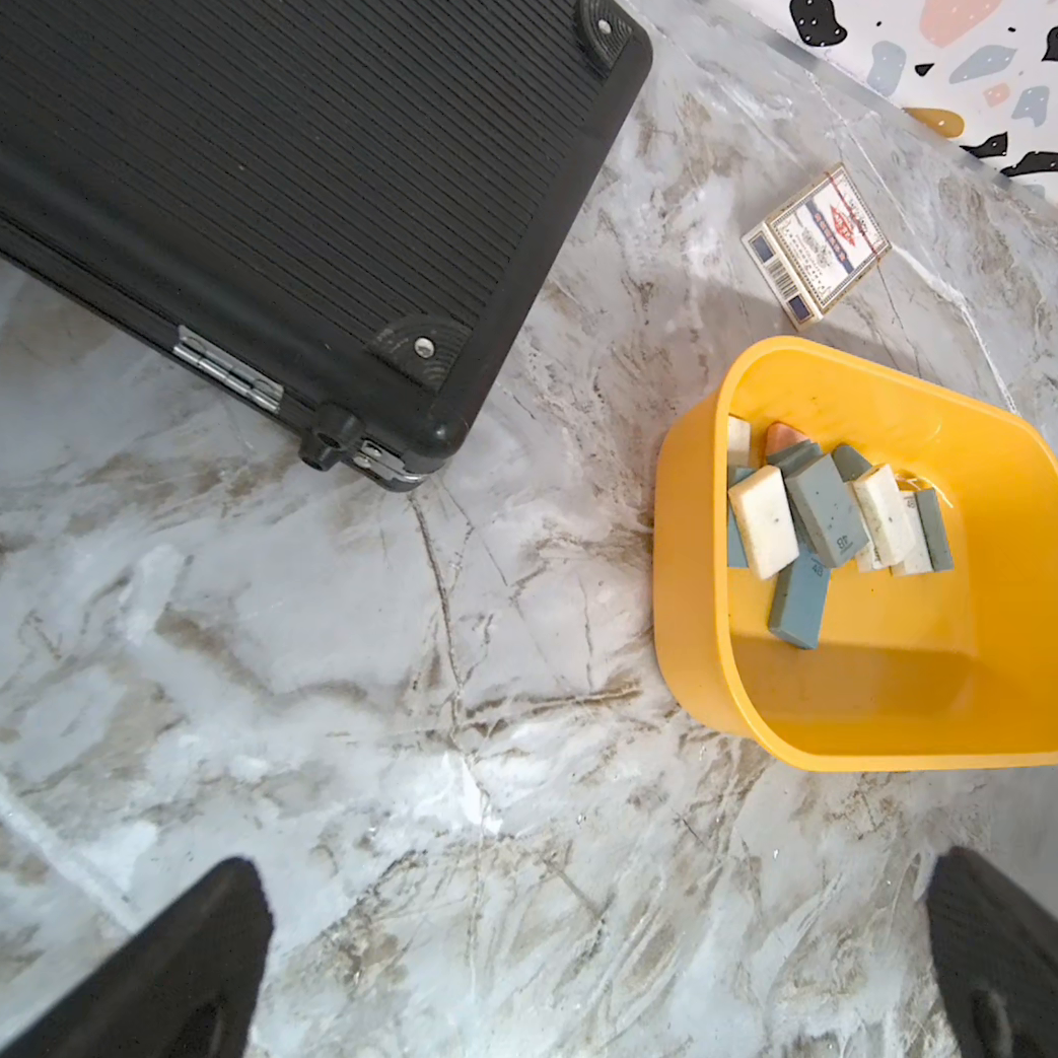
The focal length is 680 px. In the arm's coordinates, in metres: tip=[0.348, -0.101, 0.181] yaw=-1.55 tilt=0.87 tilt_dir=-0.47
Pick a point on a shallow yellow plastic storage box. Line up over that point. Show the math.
Shallow yellow plastic storage box: pixel (950, 667)
Spot straight below the gripper: (361, 774)
Offset right in the picture ≈ 0.316 m
Offset up in the picture ≈ 0.039 m
Picture right, in the arm's axes = (cos(yaw), sin(yaw)) = (cos(-1.55), sin(-1.55)) = (0.021, -1.000)
Picture up, in the arm's axes = (-sin(yaw), cos(yaw)) = (1.000, 0.021)
Move = offset right · picture right + offset up · picture up = 0.316 · (0.021, -1.000) + 0.039 · (1.000, 0.021) = (0.046, -0.315) m
Target = tip + move = (0.348, -0.101) + (0.046, -0.315) = (0.394, -0.416) m
Length of the move = √(0.046² + (-0.315)²) = 0.318 m
Lined up before the move (within 0.02 m)? 0.318 ≥ 0.02, so no
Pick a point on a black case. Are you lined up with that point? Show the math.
Black case: pixel (261, 97)
Spot straight below the gripper: (361, 774)
Offset right in the picture ≈ -0.057 m
Offset up in the picture ≈ 0.185 m
Picture right, in the arm's axes = (cos(yaw), sin(yaw)) = (cos(-1.55), sin(-1.55)) = (0.021, -1.000)
Picture up, in the arm's axes = (-sin(yaw), cos(yaw)) = (1.000, 0.021)
Move = offset right · picture right + offset up · picture up = -0.057 · (0.021, -1.000) + 0.185 · (1.000, 0.021) = (0.184, 0.061) m
Target = tip + move = (0.348, -0.101) + (0.184, 0.061) = (0.532, -0.040) m
Length of the move = √(0.184² + 0.061²) = 0.194 m
Lined up (within 0.02 m)? 0.194 ≥ 0.02, so no
